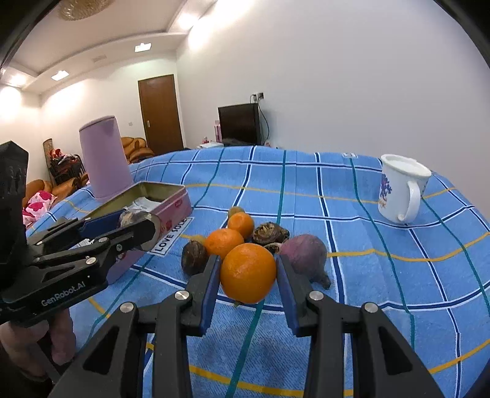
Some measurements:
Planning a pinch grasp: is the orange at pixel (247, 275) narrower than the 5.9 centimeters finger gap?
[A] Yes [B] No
[A] Yes
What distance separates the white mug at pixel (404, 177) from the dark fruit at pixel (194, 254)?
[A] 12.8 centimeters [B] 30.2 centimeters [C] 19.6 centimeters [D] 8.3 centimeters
[B] 30.2 centimeters
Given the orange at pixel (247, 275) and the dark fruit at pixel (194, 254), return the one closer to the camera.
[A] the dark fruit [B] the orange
[B] the orange
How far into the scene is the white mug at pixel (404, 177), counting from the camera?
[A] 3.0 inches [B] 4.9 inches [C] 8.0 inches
[C] 8.0 inches
